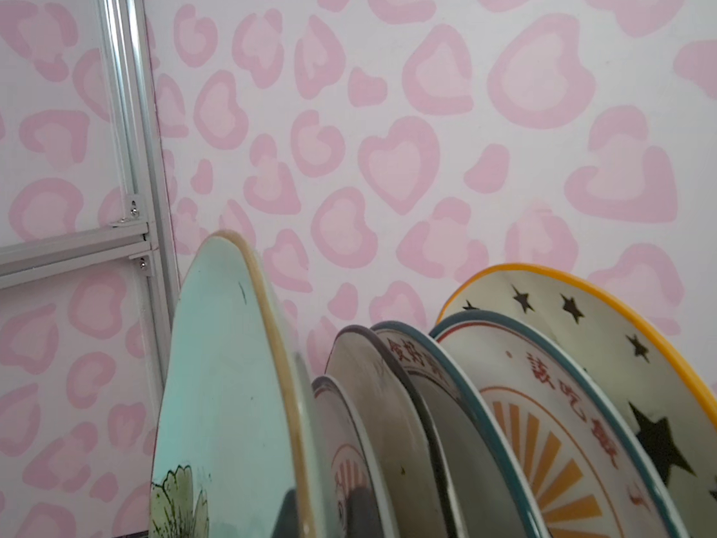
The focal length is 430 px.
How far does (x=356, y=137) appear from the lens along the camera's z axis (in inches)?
15.52

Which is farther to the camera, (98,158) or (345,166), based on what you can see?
(98,158)

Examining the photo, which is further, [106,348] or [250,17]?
[106,348]

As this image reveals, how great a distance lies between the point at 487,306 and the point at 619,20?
8.38 inches

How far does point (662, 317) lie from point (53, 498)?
1.910ft

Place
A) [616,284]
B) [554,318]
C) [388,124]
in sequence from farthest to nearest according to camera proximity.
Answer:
1. [388,124]
2. [616,284]
3. [554,318]

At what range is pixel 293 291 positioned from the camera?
0.46 meters

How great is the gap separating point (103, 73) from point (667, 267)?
54.3 centimetres

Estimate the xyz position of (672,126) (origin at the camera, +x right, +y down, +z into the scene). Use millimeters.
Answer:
(207, -89, 307)

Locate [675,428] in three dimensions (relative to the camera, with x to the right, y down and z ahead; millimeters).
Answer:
(103, 49, 151)

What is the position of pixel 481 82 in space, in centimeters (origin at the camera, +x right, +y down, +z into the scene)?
(9.4, -13.6, 34.6)

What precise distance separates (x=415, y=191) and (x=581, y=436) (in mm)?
239

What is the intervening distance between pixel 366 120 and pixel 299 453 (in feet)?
1.14

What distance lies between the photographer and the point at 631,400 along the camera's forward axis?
16.8 cm

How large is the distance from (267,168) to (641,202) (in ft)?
1.04

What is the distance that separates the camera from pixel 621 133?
31.8 cm

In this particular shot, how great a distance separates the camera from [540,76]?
330 mm

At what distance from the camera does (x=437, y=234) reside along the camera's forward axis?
0.38m

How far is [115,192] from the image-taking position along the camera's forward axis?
1.533 ft

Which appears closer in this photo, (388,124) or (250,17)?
(388,124)

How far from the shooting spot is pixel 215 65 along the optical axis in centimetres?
43.4

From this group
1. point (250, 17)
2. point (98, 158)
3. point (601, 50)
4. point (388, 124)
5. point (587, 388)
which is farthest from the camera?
point (98, 158)

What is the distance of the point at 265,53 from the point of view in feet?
1.35
